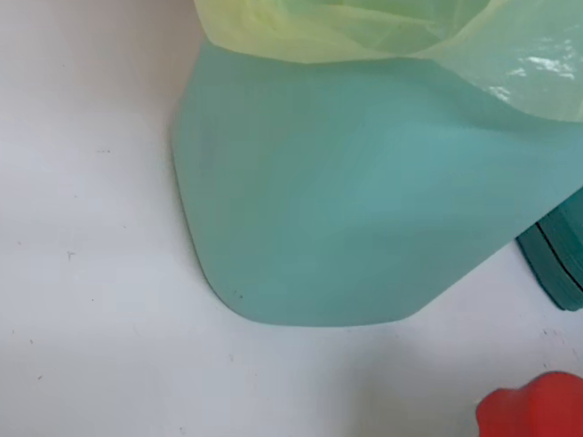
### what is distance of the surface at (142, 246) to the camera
36.0 centimetres.

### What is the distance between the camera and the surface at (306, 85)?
26.3 centimetres.

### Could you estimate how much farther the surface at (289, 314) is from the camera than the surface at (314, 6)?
12.3 centimetres.

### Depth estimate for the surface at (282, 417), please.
33.7 centimetres.

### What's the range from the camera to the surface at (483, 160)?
26.5 centimetres.

